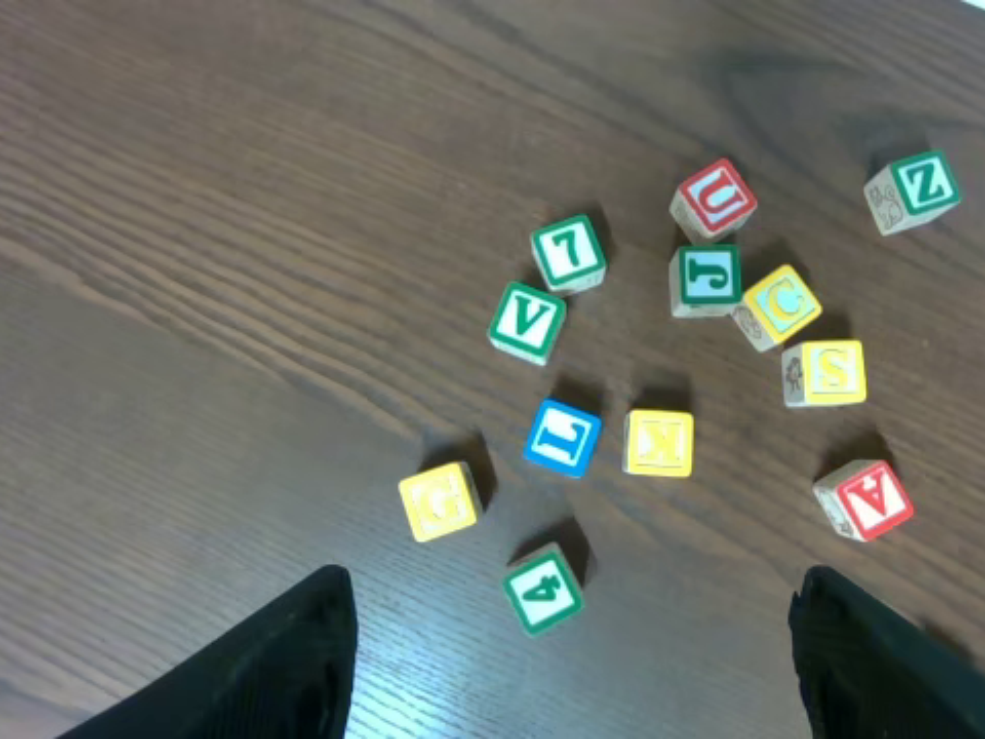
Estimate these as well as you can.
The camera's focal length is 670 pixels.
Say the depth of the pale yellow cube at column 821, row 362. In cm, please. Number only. 32.2
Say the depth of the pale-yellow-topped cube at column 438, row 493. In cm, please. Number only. 31.2
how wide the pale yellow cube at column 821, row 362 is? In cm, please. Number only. 3.7
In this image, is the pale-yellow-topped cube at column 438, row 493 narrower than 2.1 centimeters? No.
